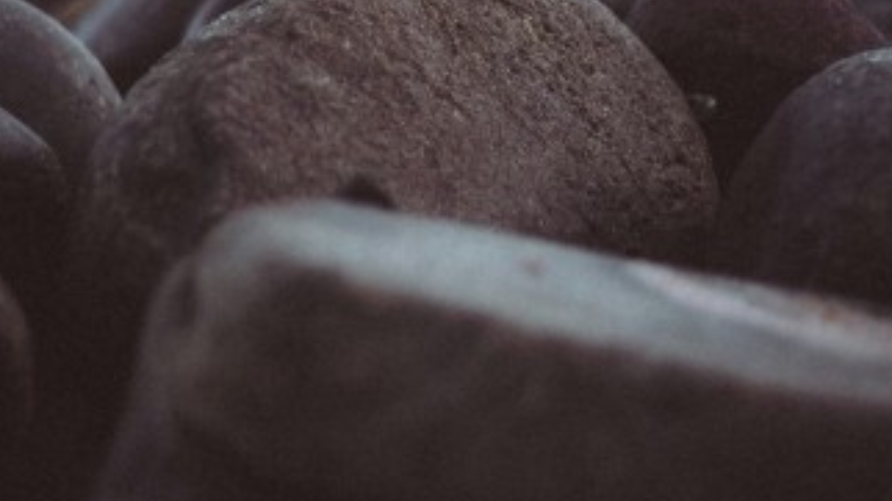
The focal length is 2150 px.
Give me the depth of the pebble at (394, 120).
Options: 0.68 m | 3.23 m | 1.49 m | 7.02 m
0.68 m
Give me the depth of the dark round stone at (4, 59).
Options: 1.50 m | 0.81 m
0.81 m
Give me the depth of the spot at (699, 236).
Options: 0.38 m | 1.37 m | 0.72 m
0.72 m
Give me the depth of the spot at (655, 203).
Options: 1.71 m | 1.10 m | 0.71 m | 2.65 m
0.71 m
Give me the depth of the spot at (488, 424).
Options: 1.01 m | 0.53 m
0.53 m
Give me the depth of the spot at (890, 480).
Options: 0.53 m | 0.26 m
0.53 m
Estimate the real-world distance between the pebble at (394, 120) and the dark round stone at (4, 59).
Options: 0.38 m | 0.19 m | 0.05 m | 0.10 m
0.19 m
